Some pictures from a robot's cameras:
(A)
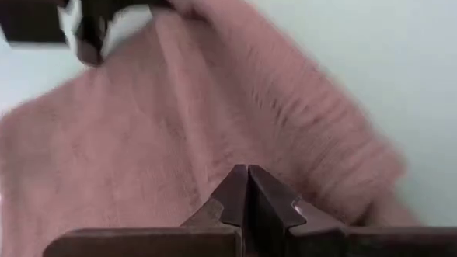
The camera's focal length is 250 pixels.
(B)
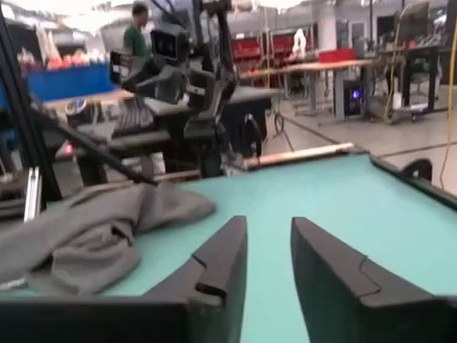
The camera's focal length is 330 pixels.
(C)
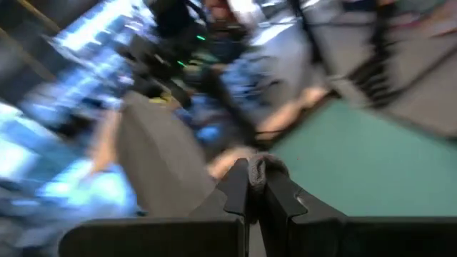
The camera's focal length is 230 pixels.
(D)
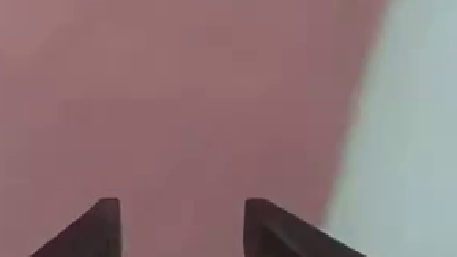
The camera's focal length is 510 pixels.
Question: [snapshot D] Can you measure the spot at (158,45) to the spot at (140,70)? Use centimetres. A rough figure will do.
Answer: 2 centimetres

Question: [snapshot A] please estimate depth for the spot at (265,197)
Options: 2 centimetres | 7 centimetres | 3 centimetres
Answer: 7 centimetres

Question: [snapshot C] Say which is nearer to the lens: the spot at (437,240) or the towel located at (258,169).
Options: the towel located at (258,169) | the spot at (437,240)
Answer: the spot at (437,240)

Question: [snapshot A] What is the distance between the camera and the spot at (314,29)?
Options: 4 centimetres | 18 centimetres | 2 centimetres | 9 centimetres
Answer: 18 centimetres

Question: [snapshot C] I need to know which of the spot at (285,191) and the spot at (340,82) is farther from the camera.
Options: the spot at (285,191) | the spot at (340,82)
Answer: the spot at (340,82)

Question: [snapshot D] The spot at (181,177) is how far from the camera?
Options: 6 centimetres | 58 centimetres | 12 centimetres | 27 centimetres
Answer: 27 centimetres

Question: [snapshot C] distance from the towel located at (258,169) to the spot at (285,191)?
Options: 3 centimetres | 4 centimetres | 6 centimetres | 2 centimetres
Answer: 2 centimetres

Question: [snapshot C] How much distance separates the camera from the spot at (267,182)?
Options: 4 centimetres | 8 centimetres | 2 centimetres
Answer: 8 centimetres

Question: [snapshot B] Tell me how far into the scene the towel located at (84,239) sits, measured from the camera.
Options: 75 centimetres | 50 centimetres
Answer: 50 centimetres

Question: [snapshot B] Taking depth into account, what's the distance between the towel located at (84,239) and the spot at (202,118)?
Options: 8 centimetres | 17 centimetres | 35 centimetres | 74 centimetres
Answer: 35 centimetres

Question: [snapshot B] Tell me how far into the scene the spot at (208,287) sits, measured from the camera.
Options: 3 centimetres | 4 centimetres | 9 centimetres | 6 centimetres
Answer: 6 centimetres

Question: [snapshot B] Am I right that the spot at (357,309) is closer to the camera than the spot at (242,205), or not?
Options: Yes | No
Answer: Yes

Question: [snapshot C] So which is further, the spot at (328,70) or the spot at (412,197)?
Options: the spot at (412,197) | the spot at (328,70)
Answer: the spot at (328,70)

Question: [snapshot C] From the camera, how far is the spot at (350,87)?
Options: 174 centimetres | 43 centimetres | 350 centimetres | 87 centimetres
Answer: 87 centimetres

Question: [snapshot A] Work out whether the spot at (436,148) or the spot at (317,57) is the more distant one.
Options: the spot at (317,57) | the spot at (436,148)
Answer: the spot at (317,57)

